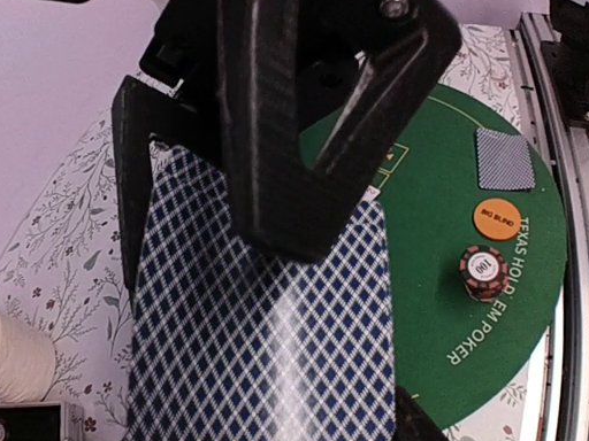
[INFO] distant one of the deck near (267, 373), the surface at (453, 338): the surface at (453, 338)
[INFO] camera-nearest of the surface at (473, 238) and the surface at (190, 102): the surface at (190, 102)
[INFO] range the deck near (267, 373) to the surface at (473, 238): 0.324 metres
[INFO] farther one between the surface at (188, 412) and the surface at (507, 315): the surface at (507, 315)
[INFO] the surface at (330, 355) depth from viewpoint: 0.082 metres
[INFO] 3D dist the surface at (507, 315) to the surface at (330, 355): 0.283 metres
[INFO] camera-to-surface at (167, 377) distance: 0.071 metres
